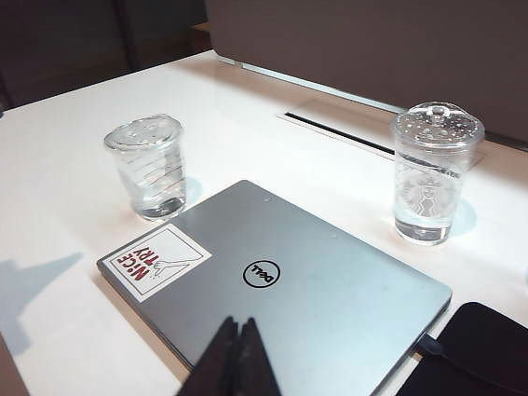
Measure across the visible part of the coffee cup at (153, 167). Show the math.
Actual span ~ 8.3 cm
Opposite edges: (123, 182), (182, 154)
Apparent span = sqrt((182 - 123)**2 + (182 - 154)**2) = 65 px
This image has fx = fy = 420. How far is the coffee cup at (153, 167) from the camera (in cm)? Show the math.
Distance from the camera = focal length * actual span / apparent span = 420 * 8.3 / 65 = 53.6 cm
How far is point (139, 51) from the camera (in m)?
2.86
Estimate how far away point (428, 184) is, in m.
0.46
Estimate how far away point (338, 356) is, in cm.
36.8
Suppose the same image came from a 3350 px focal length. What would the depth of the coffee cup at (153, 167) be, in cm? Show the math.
Distance from the camera = focal length * actual span / apparent span = 3350 * 8.3 / 65 = 427.8 cm
